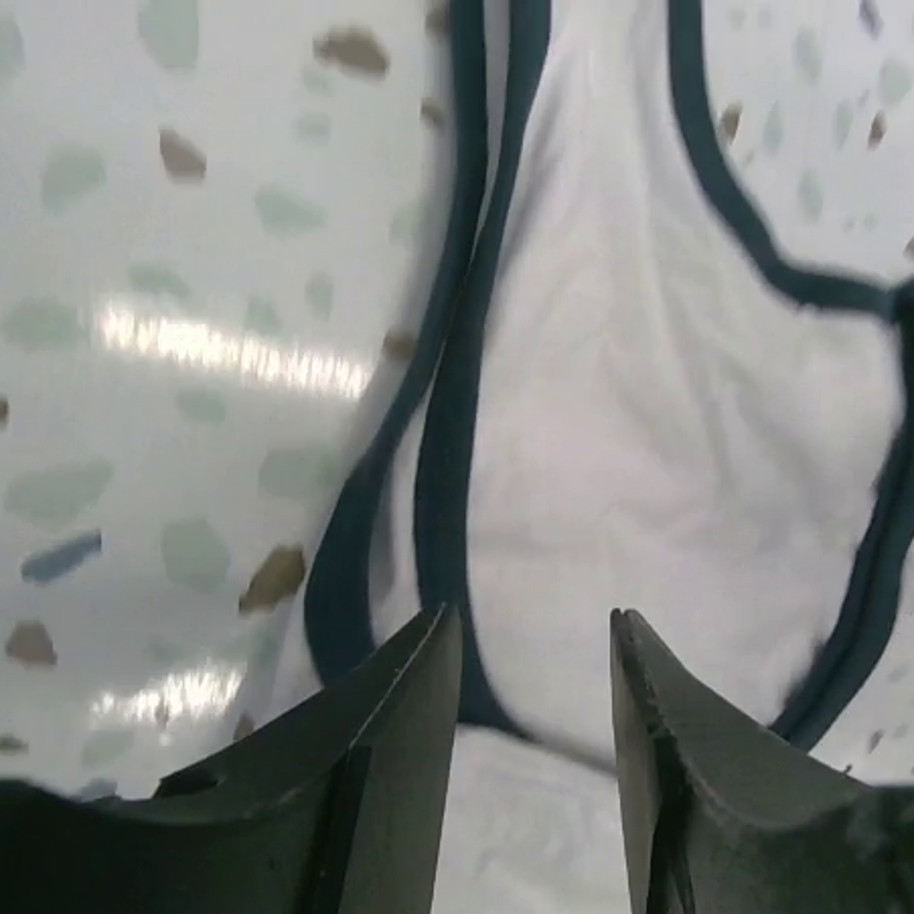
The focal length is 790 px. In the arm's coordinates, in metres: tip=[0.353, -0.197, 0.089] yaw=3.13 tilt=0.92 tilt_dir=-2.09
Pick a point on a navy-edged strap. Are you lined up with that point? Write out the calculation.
Navy-edged strap: at (341, 637)
Where the gripper would land if it went straight down: (387, 565)
Gap right in the image ≈ -0.014 m
Gap up in the image ≈ -0.017 m
Image right, in the arm's axes = (cos(yaw), sin(yaw)) = (cos(3.13), sin(3.13)) = (-1.000, 0.012)
Image up, in the arm's axes = (-sin(yaw), cos(yaw)) = (-0.012, -1.000)
Move = gap right · image right + gap up · image up = -0.014 · (-1.000, 0.012) + (-0.017) · (-0.012, -1.000) = (0.014, 0.017) m
Target = tip + move = (0.353, -0.197) + (0.014, 0.017) = (0.367, -0.180) m
Distance to move = √(0.014² + 0.017²) = 0.022 m
Lined up (within 0.02 m)? 0.022 ≥ 0.02, so no
